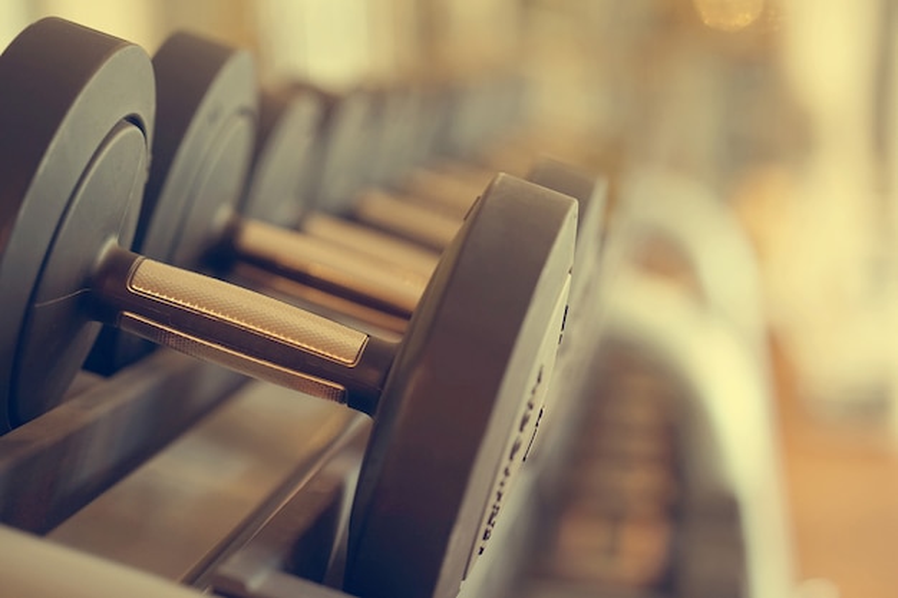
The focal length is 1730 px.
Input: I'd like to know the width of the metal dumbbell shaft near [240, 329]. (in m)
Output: about 0.032 m
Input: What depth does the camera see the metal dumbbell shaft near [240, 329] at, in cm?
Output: about 72.9 cm
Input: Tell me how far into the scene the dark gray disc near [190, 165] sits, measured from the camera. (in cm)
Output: about 82.0 cm
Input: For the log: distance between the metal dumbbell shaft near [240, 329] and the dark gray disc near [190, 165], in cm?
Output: about 12.4 cm
